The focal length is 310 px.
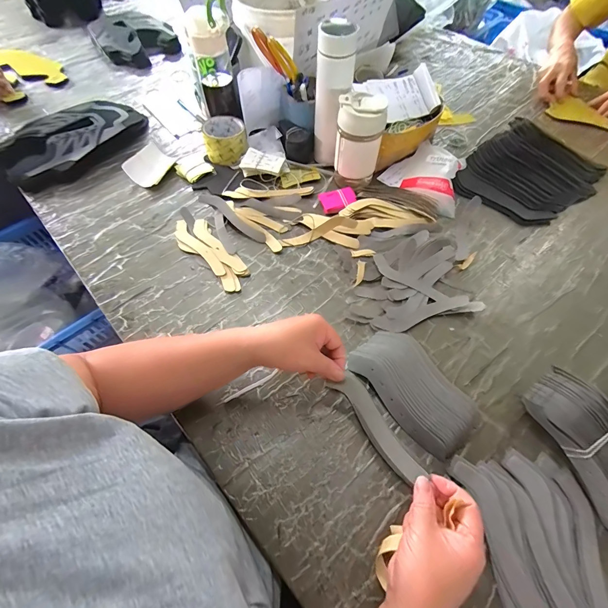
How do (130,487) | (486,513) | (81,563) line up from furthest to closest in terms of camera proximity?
(486,513) > (130,487) > (81,563)

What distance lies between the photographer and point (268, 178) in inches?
24.97

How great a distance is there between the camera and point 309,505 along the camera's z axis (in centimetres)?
35.8

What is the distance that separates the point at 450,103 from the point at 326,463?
2.835ft

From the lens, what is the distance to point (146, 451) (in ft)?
0.874

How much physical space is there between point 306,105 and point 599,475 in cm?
71.6

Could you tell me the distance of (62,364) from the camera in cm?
30.5

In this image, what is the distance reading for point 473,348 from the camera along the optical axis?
1.500ft

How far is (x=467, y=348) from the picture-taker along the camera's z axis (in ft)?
1.502

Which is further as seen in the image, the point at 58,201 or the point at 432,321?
the point at 58,201

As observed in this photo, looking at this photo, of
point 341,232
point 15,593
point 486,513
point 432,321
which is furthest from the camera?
point 341,232

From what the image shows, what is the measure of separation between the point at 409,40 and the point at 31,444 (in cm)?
122.7

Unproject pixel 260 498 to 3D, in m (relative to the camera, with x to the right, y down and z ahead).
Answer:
(-0.052, 0.228, 0.361)

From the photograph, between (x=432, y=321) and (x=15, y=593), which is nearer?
(x=15, y=593)

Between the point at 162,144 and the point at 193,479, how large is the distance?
708mm

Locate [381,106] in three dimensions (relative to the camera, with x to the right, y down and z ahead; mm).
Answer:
(129, -326, 506)

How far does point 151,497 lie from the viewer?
238mm

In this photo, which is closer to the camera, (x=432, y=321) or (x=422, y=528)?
(x=422, y=528)

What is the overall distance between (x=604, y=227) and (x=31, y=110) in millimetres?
1312

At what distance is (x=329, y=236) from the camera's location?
556mm

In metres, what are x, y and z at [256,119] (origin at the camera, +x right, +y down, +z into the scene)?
(-0.103, -0.398, 0.663)

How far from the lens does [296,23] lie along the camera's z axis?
1.810 ft

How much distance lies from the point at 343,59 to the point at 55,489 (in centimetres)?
63.6
